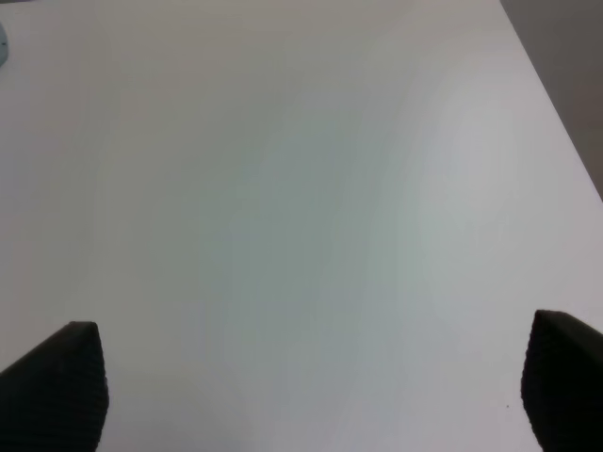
(1) In this picture, how far from the camera is point (x=372, y=56)?
Options: 336 millimetres | 550 millimetres
Solution: 550 millimetres
(2) What distance is point (x=200, y=104) from the camera at?
Options: 235 millimetres | 507 millimetres
Solution: 507 millimetres
(3) What's the range from the camera to point (x=592, y=272)?
Options: 415 millimetres | 706 millimetres | 243 millimetres
Solution: 415 millimetres
(4) I'd like the distance from the camera to point (x=31, y=218).
Options: 230 millimetres | 430 millimetres | 1506 millimetres | 805 millimetres
Solution: 430 millimetres
